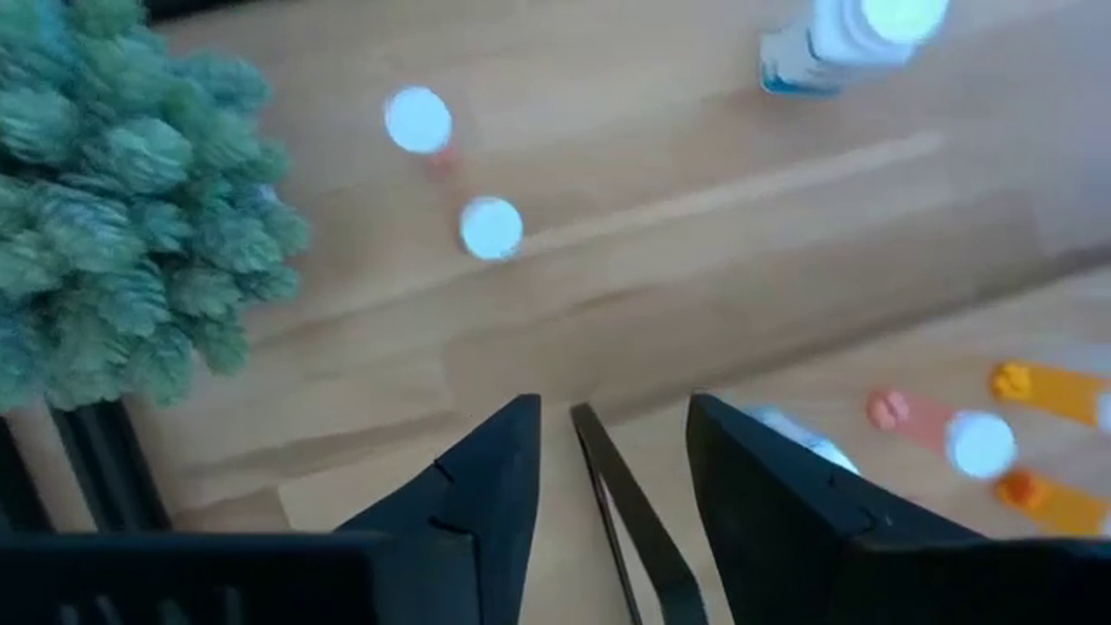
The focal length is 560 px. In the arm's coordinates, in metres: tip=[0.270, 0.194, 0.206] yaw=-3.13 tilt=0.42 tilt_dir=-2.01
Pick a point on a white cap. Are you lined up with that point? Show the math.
White cap: pixel (981, 448)
Spot straight below the gripper: (507, 363)
Error right in the image ≈ 0.189 m
Error up in the image ≈ -0.032 m
Image right, in the arm's axes = (cos(yaw), sin(yaw)) = (cos(-3.13), sin(-3.13)) = (-1.000, -0.012)
Image up, in the arm's axes = (-sin(yaw), cos(yaw)) = (0.012, -1.000)
Move = error right * image right + error up * image up = 0.189 * (-1.000, -0.012) + (-0.032) * (0.012, -1.000) = (-0.189, 0.030) m
Goal = tip + move = (0.270, 0.194) + (-0.189, 0.030) = (0.081, 0.224) m
Length of the move = sqrt((-0.189)^2 + 0.030^2) = 0.191 m
Lined up (within 0.02 m)? 0.191 >= 0.02, so no
